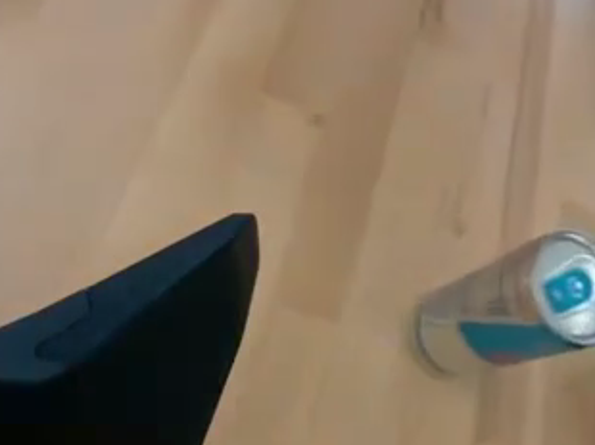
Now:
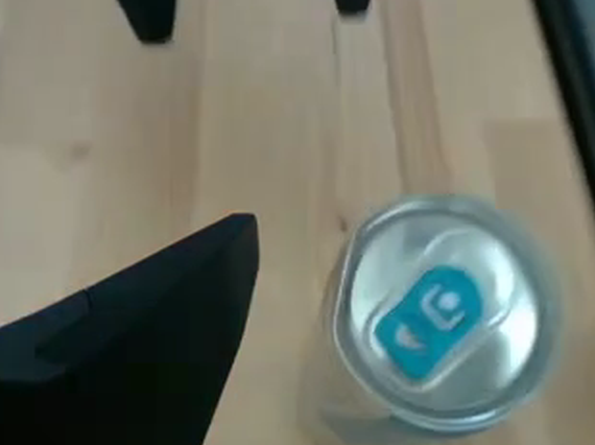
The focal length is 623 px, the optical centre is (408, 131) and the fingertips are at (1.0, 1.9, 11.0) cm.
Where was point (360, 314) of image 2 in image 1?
[540, 276]
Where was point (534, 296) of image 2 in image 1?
out of view
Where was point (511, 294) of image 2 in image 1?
out of view
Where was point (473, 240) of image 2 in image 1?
[591, 263]
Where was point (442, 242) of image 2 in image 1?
[578, 258]
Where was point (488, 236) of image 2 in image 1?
out of view
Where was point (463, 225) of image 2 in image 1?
[589, 254]
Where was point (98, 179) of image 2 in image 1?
[325, 143]
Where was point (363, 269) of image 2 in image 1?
[545, 255]
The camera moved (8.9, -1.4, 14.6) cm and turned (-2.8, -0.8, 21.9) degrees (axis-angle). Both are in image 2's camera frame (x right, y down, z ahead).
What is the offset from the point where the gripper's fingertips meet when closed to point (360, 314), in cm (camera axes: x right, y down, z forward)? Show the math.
In image 1: (540, 276)
Lens distortion: small
With the camera's turn undone = (540, 276) rotated by (2.8, 0.8, -21.9) degrees = (587, 185)
Shift in x = 587 - 360 = 227 px
Pixels from centre = 587 - 408 = 179 px
Depth = (focal length * move right - pixels from centre * move ahead) / shift = (623 * 8.9 - 179 * 14.6) / 227 = (5544.7 - 2613.4) / 227 = 2931.3 / 227 = 12.9 cm
Right of the camera = (x - centre x) * depth / focal length = (360 - 408) * 12.9 / 623 = -1.0 cm
Down from the camera = (y - centre y) * depth / focal length = (314 - 131) * 12.9 / 623 = 3.8 cm
Offset = (right, down, depth) - fingertips = (-1.0, 3.8, 12.9) - (1.0, 1.9, 11.0) = (-2.0, 1.9, 1.9) cm
Between the fingers? no
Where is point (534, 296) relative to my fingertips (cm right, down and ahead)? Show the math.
In image 1: out of view, so can't triangulate
Estimated depth ≈ 13.7 cm
Right of the camera = (x - centre x) * depth / focal length = (534 - 408) * 13.7 / 623 = 2.8 cm
Down from the camera = (y - centre y) * depth / focal length = (296 - 131) * 13.7 / 623 = 3.6 cm
Offset = (right, down, depth) - fingertips = (2.8, 3.6, 13.7) - (1.0, 1.9, 11.0) = (1.8, 1.7, 2.7) cm
Between the fingers? no
